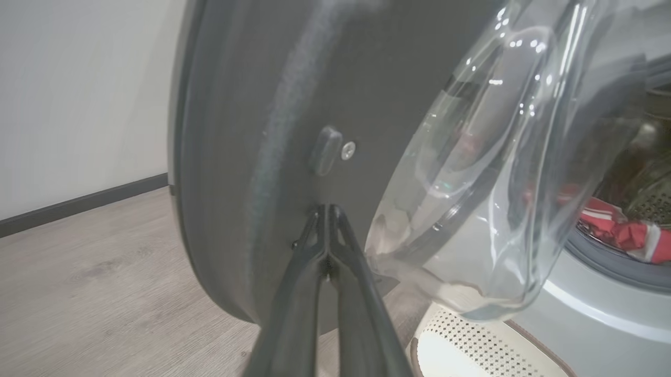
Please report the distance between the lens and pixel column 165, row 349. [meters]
0.48 m
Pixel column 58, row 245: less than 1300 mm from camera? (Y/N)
Y
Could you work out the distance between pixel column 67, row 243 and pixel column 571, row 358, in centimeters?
115 cm
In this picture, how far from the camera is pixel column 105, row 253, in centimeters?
59 cm
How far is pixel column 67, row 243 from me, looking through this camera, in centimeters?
58 cm
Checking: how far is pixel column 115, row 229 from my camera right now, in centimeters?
64 cm
